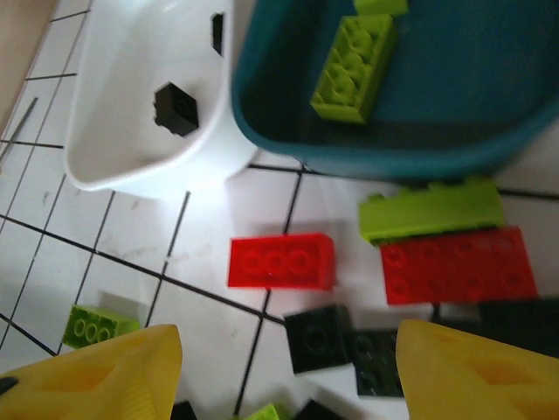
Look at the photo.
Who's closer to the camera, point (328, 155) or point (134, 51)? Point (328, 155).
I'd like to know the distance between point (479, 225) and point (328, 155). 3.0 inches.
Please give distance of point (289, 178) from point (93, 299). 8.4 inches.
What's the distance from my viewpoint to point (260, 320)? 8.9 inches.
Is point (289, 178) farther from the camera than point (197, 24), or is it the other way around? Point (197, 24).
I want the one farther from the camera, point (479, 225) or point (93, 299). Point (93, 299).
